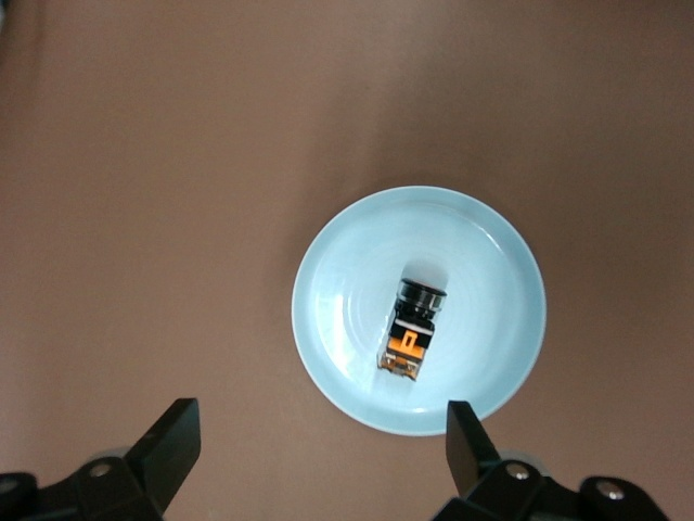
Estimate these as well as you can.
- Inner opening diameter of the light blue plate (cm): 17.0 centimeters
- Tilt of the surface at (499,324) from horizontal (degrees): 4°
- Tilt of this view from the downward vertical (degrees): 6°
